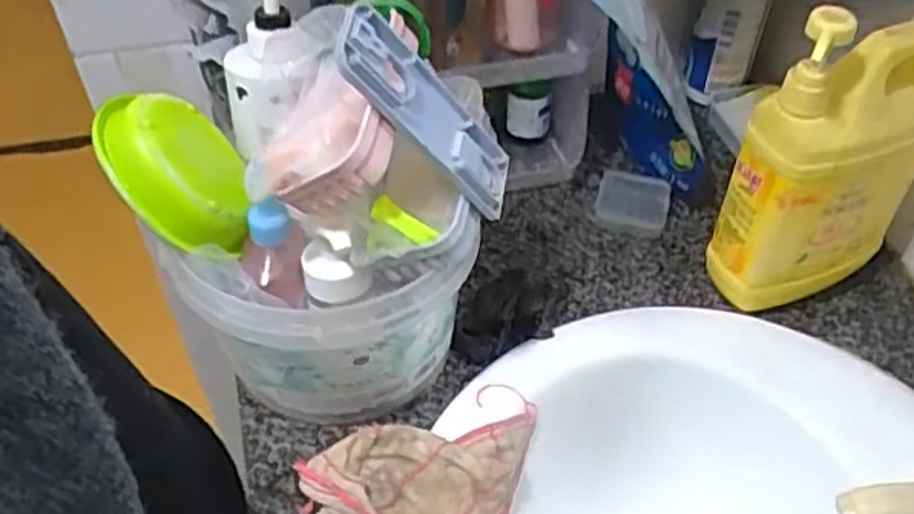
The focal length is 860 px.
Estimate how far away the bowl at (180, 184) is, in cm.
57.5
